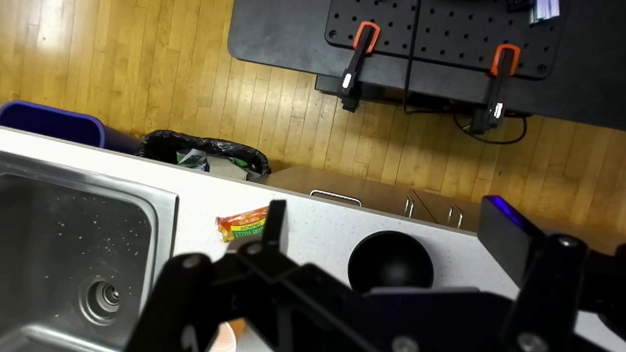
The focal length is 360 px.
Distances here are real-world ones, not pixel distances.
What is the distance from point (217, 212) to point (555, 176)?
4.431 feet

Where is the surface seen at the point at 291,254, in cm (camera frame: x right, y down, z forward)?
(-4.1, 13.3, 60.7)

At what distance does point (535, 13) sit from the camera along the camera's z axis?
48.7 cm

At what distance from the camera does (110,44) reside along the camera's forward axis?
1653mm

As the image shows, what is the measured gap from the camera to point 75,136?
1131 mm

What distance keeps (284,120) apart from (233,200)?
970mm

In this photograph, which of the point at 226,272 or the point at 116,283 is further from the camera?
the point at 116,283

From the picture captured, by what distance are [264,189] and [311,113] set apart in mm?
964

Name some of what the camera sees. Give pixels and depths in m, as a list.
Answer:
- counter (318, 220): 0.598 m
- black bowl (389, 259): 0.577 m
- snack bar (244, 226): 0.593 m

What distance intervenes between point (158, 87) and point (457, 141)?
1321 millimetres

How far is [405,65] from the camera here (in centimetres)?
53.4

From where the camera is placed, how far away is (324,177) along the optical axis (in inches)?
50.62

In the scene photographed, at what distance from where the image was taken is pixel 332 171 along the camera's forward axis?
1.506 meters

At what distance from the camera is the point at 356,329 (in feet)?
0.241

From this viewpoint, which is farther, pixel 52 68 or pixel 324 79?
pixel 52 68

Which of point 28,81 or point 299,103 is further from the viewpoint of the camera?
point 28,81

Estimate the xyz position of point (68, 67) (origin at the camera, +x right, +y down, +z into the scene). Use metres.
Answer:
(-1.164, -0.515, 1.694)

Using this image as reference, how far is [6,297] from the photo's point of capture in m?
0.781
